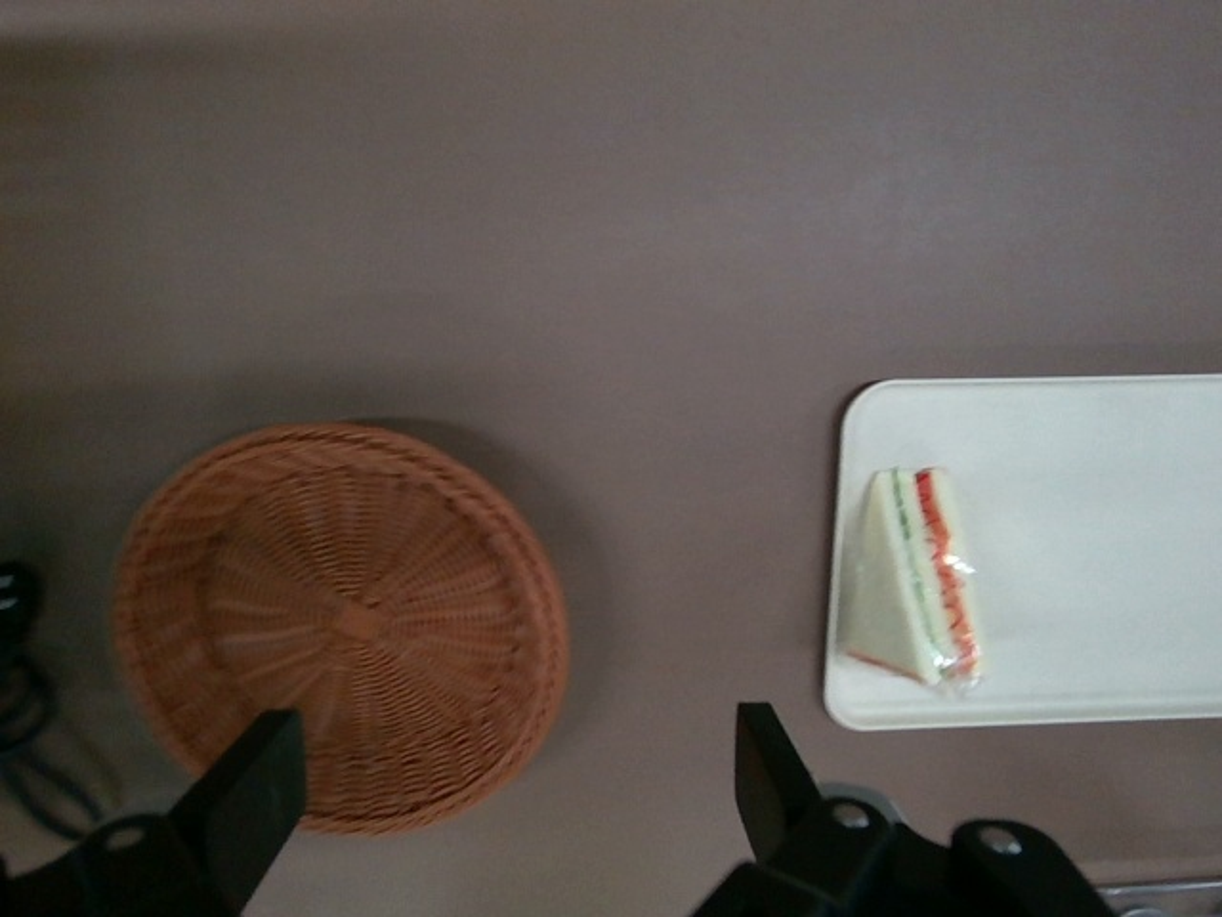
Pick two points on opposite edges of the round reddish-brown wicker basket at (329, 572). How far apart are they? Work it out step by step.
Physical size ≈ 29.1 cm
Opposite edges: (135, 522), (548, 725)
Size in pixels = √((548 - 135)² + (725 - 522)²) = 460 px
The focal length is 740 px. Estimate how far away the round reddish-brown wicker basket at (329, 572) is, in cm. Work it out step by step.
Distance = focal length · physical size / size in pixels = 740 · 29.1 / 460 = 46.8 cm
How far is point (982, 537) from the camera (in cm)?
53.0
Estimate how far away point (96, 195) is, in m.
0.458
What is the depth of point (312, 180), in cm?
45.9
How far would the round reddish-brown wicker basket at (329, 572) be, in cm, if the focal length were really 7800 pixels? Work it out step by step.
Distance = focal length · physical size / size in pixels = 7800 · 29.1 / 460 = 493.4 cm
